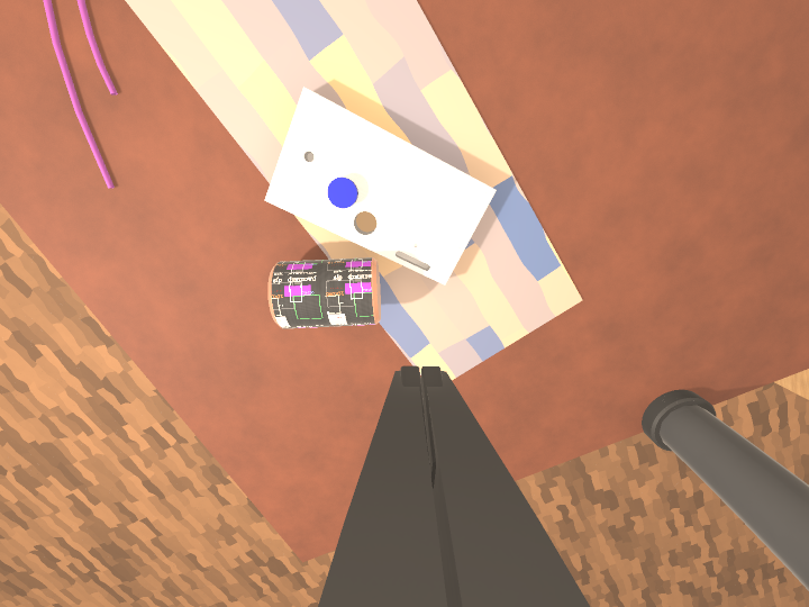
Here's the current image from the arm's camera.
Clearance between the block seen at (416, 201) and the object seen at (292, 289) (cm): 0.6 cm
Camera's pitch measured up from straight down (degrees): 19 deg
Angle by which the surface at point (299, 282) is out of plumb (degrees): 54 deg
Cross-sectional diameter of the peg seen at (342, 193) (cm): 3.0 cm
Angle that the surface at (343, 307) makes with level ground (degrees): 8 deg
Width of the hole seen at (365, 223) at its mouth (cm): 2.5 cm
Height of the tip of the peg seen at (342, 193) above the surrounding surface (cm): 1.1 cm
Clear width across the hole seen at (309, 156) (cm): 1.0 cm
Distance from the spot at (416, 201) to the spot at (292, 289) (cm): 15.7 cm
